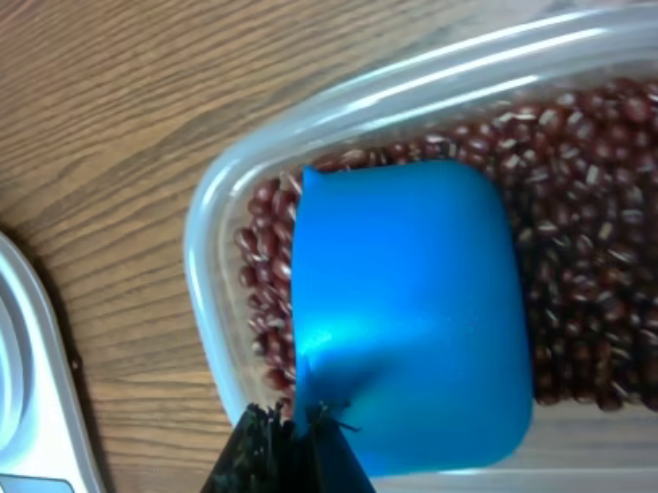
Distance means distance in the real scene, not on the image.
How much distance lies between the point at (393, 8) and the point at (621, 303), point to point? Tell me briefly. roughly 126 mm
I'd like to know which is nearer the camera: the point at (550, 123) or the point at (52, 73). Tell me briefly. The point at (550, 123), by the look of it.
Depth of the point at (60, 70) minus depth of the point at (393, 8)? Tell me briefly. About 65 mm.
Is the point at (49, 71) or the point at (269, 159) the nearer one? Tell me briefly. The point at (269, 159), I think.
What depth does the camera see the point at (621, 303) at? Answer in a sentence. I'd say 144 mm.
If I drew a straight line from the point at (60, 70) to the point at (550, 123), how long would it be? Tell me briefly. Close to 234 mm.
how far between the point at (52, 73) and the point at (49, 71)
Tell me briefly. Straight line: 2 mm.
